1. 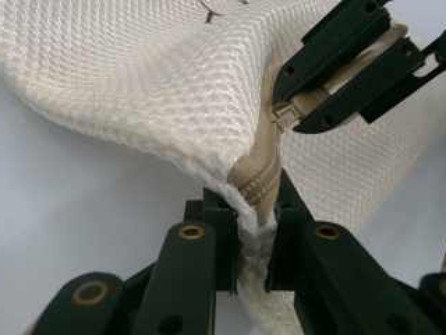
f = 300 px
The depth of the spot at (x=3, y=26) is 0.097 meters.
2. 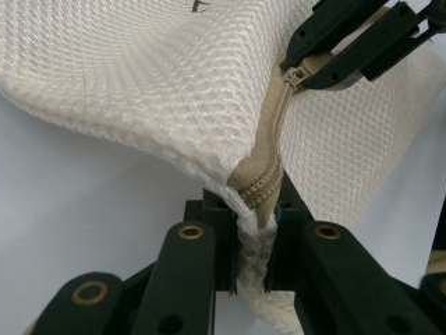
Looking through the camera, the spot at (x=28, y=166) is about 0.119 meters away.
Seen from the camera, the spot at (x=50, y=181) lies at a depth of 0.120 meters.
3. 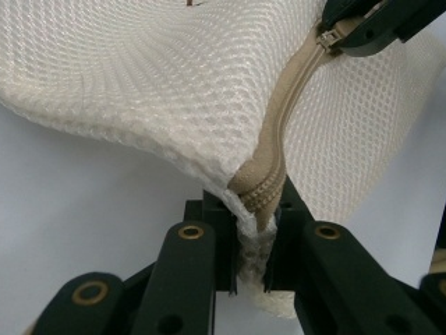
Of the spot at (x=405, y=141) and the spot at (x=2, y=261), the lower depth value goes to the spot at (x=2, y=261).
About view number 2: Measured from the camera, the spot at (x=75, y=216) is 0.118 meters away.
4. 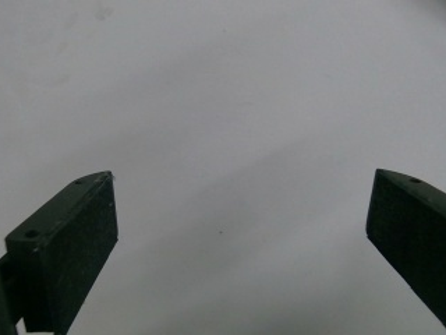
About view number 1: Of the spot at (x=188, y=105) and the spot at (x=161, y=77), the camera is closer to the spot at (x=188, y=105).
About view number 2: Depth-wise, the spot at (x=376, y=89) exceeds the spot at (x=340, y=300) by 0.140 meters.
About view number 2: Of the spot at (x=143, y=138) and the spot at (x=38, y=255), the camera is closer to the spot at (x=143, y=138).
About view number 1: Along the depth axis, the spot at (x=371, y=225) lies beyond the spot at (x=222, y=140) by 0.104 meters.
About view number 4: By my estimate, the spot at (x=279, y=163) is 0.164 meters from the camera.
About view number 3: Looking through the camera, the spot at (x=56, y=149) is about 0.125 meters away.
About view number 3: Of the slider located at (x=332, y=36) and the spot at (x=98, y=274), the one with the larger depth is the slider located at (x=332, y=36).
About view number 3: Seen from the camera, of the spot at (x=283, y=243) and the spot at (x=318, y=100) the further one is the spot at (x=318, y=100).
